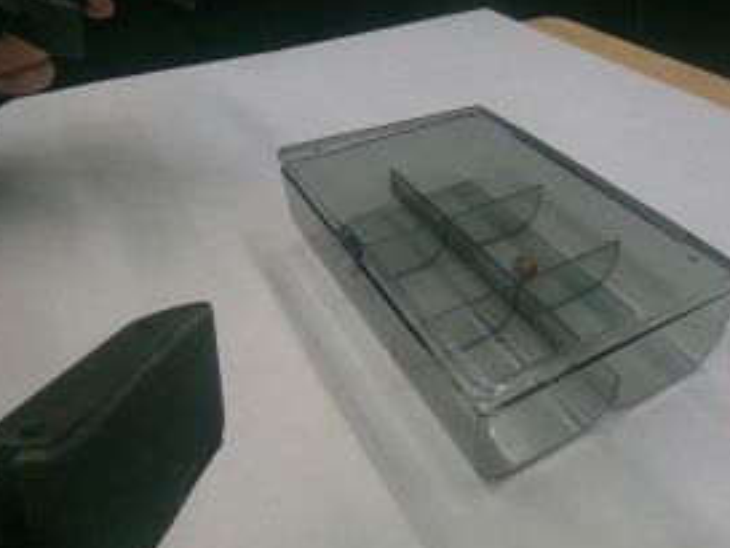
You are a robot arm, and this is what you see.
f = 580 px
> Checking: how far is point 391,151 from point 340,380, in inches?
About 5.5 in.
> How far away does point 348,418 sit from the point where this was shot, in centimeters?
About 22.9 cm from the camera.
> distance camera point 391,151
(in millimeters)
322 mm.
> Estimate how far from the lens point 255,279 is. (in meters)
That's 0.304 m.
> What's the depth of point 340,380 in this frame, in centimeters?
I'd estimate 24.5 cm.
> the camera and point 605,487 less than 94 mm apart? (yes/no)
No
